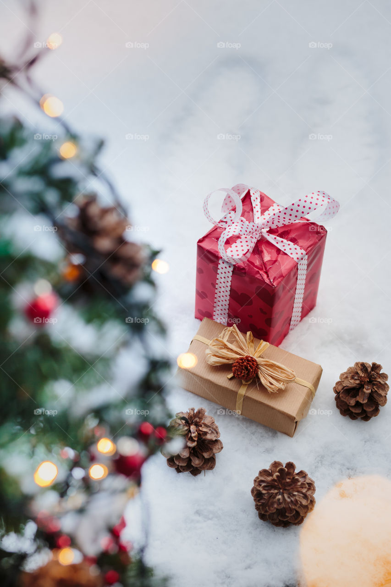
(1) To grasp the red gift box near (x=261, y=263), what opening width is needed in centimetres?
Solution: 10.7 cm.
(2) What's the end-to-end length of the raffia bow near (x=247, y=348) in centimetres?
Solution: 7.5 cm.
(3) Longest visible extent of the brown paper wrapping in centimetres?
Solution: 11.2 cm.
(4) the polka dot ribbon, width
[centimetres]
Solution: 13.8 cm.
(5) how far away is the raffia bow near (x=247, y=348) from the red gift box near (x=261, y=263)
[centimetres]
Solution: 7.3 cm.
